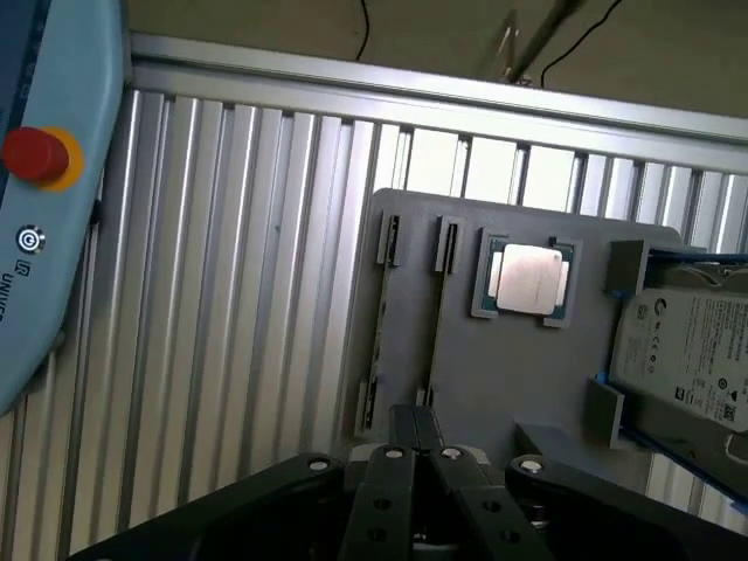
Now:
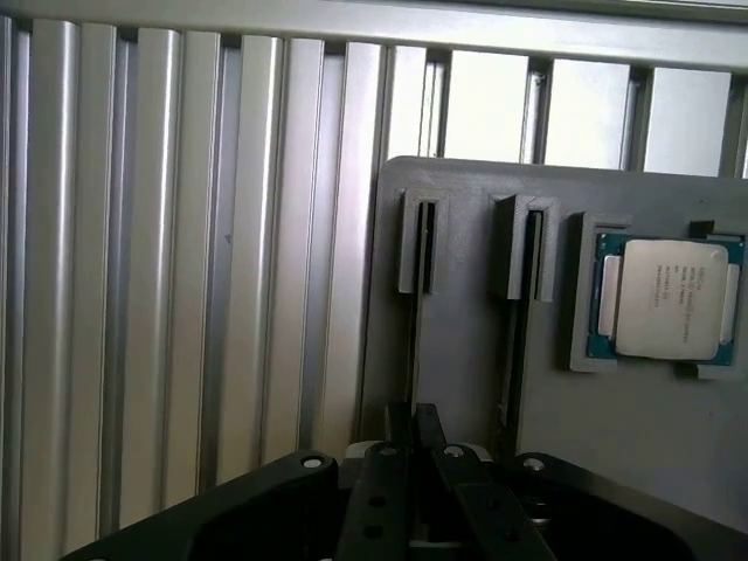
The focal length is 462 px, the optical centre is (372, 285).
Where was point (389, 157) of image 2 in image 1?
[375, 189]
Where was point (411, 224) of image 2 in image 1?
[386, 227]
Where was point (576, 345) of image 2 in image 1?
[475, 301]
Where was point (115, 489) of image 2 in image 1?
[201, 377]
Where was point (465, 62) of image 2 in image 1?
[422, 135]
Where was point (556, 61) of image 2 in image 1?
[474, 138]
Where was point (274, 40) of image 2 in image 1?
[312, 116]
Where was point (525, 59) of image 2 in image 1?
[456, 135]
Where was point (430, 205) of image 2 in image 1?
[396, 217]
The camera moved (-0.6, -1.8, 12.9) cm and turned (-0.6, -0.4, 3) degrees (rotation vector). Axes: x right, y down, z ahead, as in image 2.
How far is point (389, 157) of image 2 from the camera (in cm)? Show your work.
In image 1: (375, 189)
Lens distortion: small
Without the rotation = (375, 189) rotated by (0.6, 0.4, -3) degrees = (373, 184)
Shift in y = 184 - 157 = 27 px
Pixels from centre = 184 - 285 = -101 px
Depth = (focal length * move down - pixels from centre * move ahead) / shift = (462 * (-1.8) - (-101) * 12.9) / 27 = (-831.6 - (-1302.9)) / 27 = 471.3 / 27 = 17.5 cm
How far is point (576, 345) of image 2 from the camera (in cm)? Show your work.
In image 1: (475, 301)
Lens distortion: small
Without the rotation = (475, 301) rotated by (0.6, 0.4, -3) degrees = (479, 291)
Shift in x = 479 - 576 = -97 px
Pixels from centre = 479 - 372 = 107 px
Depth = (focal length * move right - pixels from centre * move ahead) / shift = (462 * (-0.6) - 107 * 12.9) / (-97) = (-277.2 - 1380.3) / (-97) = -1657.5 / (-97) = 17.1 cm
